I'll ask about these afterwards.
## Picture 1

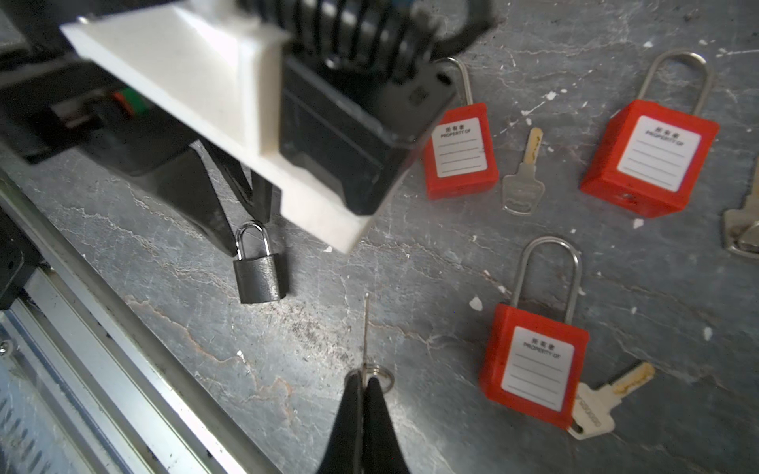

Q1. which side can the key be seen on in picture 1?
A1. Right

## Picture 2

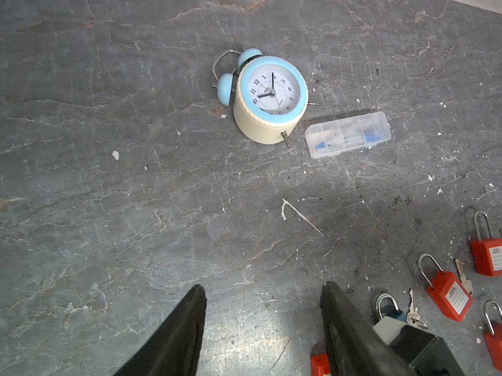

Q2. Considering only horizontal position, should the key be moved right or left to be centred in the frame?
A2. Left

